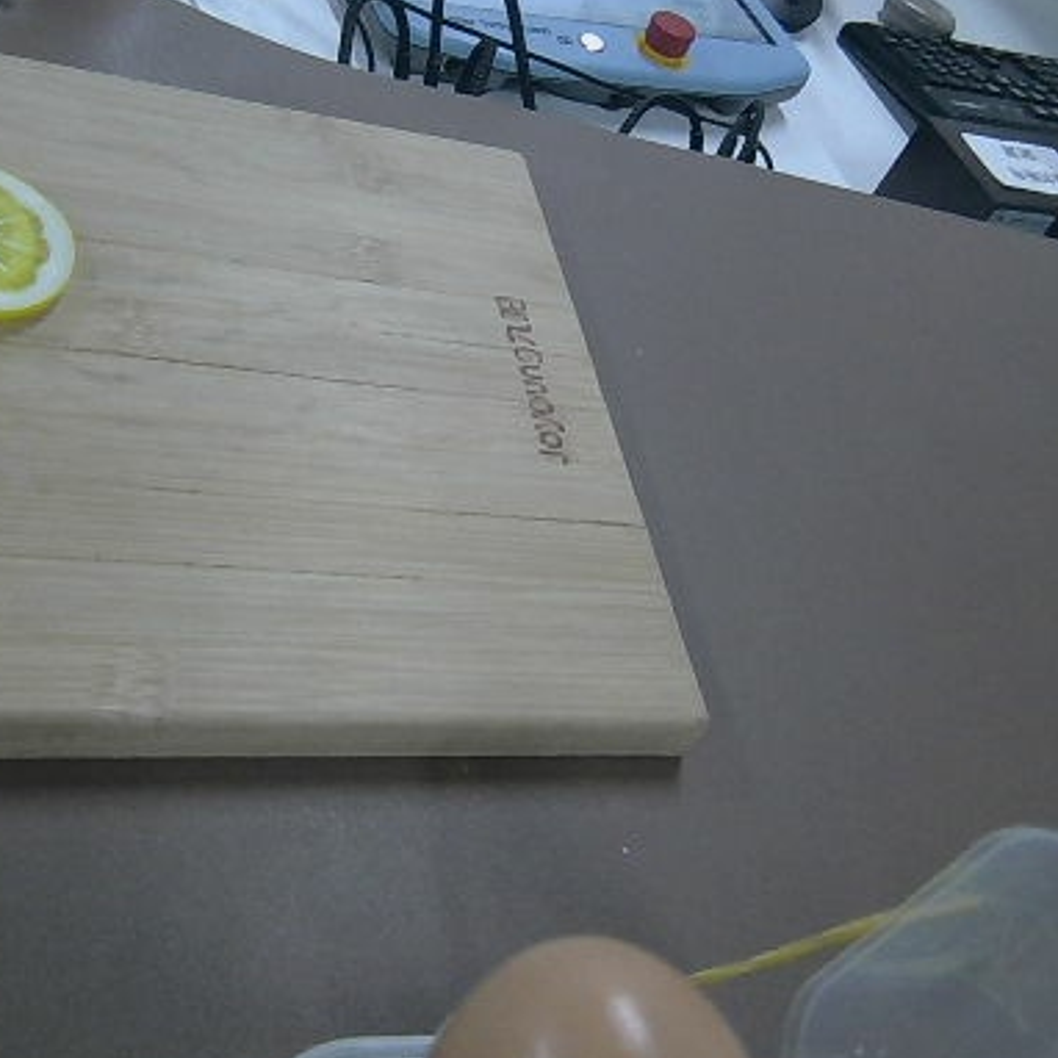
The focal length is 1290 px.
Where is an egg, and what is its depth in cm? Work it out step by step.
Location: (585, 1039)
Edges: (438, 1037), (735, 1037)
Span in pixels = 735 - 438 = 297 px
Actual span ~ 3.5 cm
Distance from the camera = focal length * actual span / span in pixels = 1290 * 3.5 / 297 = 15.2 cm
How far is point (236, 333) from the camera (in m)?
0.362
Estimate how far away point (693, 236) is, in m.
0.508
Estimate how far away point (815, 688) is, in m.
0.371
